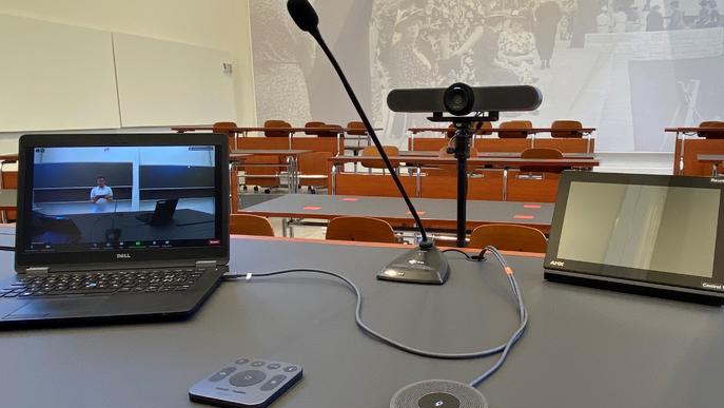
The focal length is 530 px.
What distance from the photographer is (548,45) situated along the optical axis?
6930 mm

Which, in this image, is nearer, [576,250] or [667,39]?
[576,250]

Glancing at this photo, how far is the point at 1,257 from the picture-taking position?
1.26 m

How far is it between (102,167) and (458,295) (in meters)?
0.74

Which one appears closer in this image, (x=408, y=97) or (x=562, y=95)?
(x=408, y=97)

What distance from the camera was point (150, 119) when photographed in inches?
293

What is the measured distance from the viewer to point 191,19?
8193 mm

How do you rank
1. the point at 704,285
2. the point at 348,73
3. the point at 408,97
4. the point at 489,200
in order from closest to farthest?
the point at 704,285, the point at 408,97, the point at 489,200, the point at 348,73

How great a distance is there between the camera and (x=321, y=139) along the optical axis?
6.83 meters

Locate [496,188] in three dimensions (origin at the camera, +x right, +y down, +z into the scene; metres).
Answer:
(0.89, -0.10, 3.37)

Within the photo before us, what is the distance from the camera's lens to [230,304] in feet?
2.98

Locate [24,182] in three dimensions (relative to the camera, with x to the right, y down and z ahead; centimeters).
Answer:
(-62, -4, 107)

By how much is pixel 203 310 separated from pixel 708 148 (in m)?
5.78

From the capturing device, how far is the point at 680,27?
20.6 feet

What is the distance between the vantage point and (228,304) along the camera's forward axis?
91 cm

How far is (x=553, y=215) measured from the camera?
0.97 m

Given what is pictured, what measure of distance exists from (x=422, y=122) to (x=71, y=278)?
6918 mm

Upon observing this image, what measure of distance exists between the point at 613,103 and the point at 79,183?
6.99 meters

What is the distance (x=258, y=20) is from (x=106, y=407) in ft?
28.9

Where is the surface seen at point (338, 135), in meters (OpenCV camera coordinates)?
(-0.27, -0.86, 6.74)

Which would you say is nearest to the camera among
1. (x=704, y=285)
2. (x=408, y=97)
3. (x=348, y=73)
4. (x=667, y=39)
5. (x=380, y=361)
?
(x=380, y=361)

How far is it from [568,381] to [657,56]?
23.5 feet
